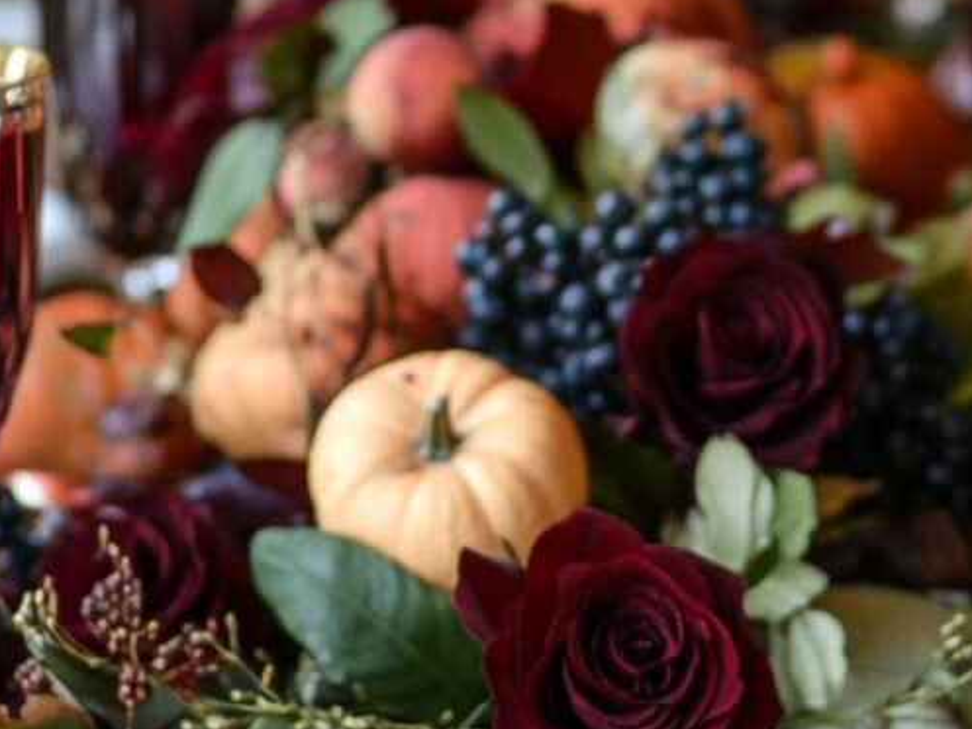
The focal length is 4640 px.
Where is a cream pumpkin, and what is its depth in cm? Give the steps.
Location: (445, 461)
Endpoints: (310, 463), (586, 459)
Apparent span = √((586 − 310)² + (463 − 459)²) = 276 px
Actual span ≈ 7.5 cm
Depth = focal length × actual span ÷ apparent span = 4640 × 7.5 ÷ 276 = 126.1 cm
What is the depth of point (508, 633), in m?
1.151
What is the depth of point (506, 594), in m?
1.184
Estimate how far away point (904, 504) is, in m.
1.365
